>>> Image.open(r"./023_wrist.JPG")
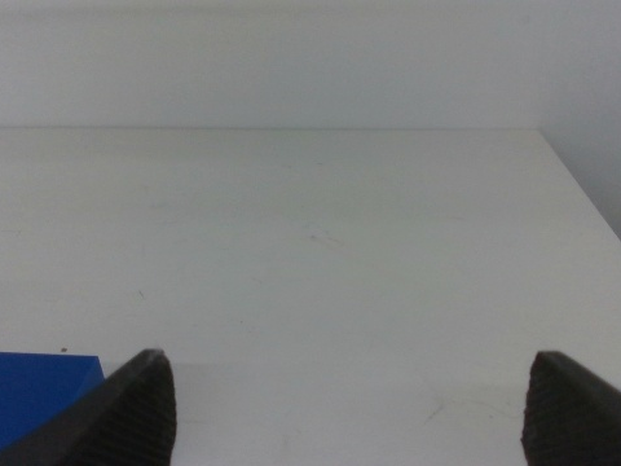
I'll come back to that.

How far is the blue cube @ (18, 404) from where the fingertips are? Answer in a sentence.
The Euclidean distance from the gripper fingertips to the blue cube @ (18, 404) is 18.0 cm.
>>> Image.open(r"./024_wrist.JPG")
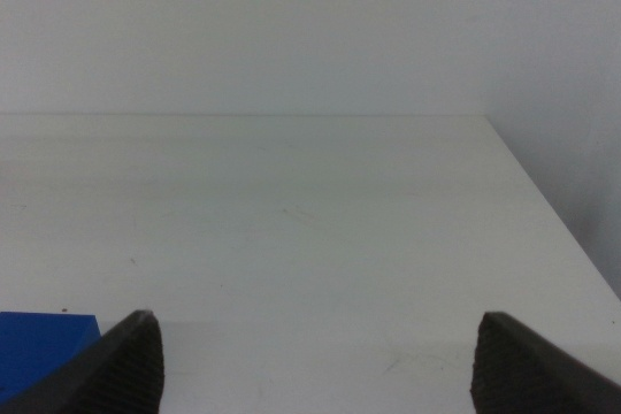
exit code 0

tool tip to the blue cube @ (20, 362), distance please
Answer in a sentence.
The blue cube @ (20, 362) is located 18.1 cm from the end effector's fingertips.
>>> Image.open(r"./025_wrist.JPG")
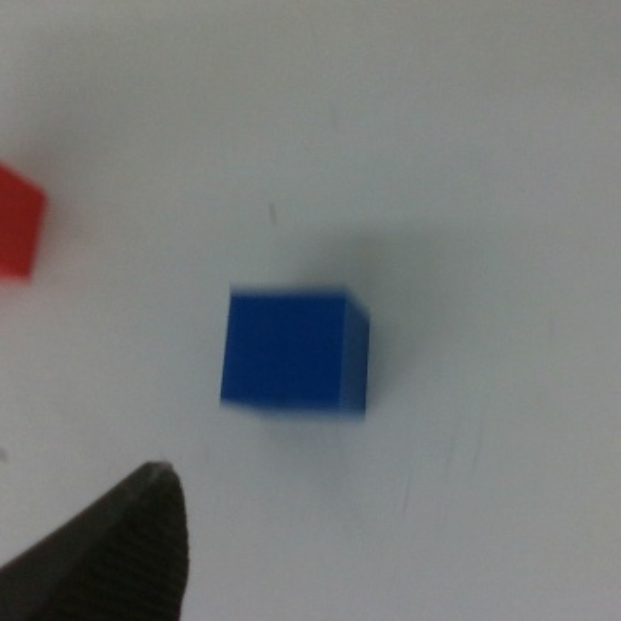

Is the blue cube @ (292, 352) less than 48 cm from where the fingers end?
yep
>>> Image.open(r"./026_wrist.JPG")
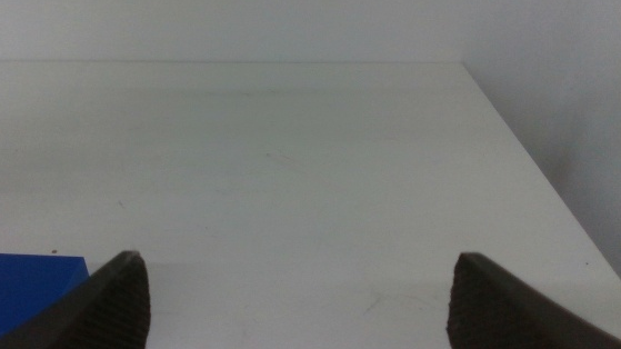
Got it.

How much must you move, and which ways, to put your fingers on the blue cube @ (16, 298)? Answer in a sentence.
Along the gripper's own axes, the blue cube @ (16, 298) is offset from the fingertips by 12.9 cm left, 7.6 cm down and 9.9 cm forward.
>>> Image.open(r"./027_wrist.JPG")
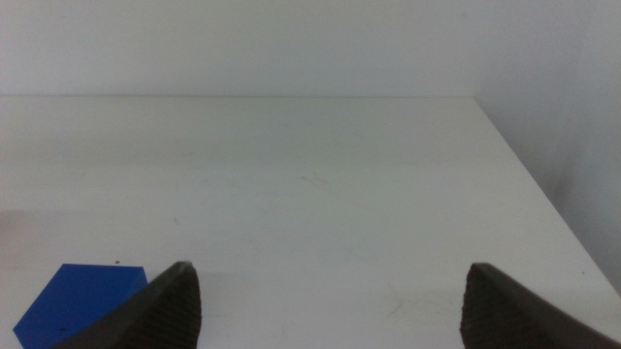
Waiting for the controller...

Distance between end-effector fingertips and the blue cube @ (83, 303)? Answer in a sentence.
The distance from the fingertips to the blue cube @ (83, 303) is 18.0 cm.
